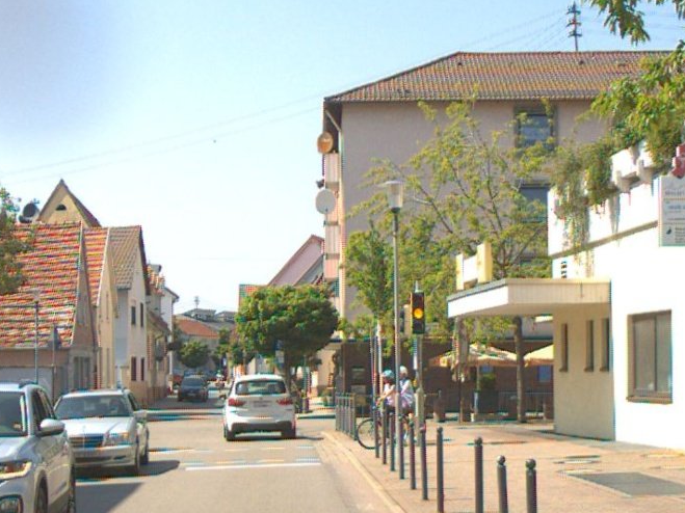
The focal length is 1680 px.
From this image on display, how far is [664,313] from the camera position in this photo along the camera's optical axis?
98.2 feet

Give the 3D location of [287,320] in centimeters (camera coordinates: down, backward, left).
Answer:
(237, -6471, 212)

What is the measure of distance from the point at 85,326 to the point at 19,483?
54725 mm

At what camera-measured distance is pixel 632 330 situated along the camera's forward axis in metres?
32.1

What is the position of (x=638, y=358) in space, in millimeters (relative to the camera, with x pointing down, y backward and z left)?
(1873, -32051, -5653)

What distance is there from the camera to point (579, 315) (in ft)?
118

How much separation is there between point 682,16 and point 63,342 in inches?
2108

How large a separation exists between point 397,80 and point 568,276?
34666 millimetres

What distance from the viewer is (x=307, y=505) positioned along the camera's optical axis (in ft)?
71.3

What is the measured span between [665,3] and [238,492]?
13021 millimetres

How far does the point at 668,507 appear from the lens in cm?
1927

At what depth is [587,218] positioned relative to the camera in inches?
1371

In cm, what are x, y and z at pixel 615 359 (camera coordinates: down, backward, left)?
(194, -3307, -537)

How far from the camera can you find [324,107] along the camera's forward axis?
6794cm

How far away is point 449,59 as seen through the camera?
73.7m

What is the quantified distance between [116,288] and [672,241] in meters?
53.7

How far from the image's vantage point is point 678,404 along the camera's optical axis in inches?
1138
